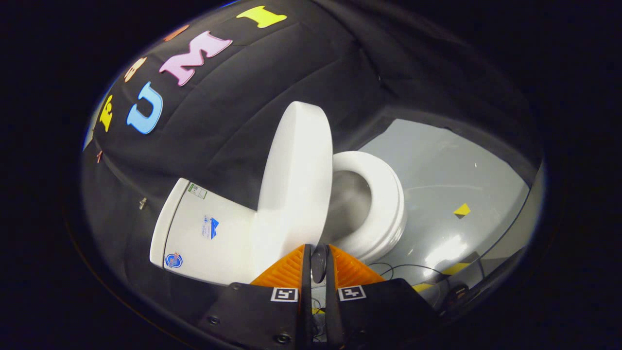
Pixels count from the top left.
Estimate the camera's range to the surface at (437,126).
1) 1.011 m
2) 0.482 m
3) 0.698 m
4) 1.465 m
3
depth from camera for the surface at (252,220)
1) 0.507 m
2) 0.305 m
1
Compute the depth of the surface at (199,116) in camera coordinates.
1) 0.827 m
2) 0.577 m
2
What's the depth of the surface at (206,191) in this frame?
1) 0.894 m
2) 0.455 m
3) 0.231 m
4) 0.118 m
2
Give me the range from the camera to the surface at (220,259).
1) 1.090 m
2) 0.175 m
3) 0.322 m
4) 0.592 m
3
